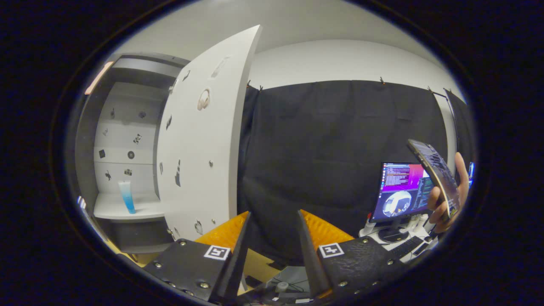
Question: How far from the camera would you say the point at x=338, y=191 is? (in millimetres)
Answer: 773 mm

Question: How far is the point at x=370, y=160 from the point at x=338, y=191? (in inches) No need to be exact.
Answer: 12 in

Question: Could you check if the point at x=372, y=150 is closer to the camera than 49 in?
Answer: yes

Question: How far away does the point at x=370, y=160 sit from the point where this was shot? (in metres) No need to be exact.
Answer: 0.70 m

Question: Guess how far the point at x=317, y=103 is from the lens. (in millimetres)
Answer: 905 mm

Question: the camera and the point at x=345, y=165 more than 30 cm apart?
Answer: yes

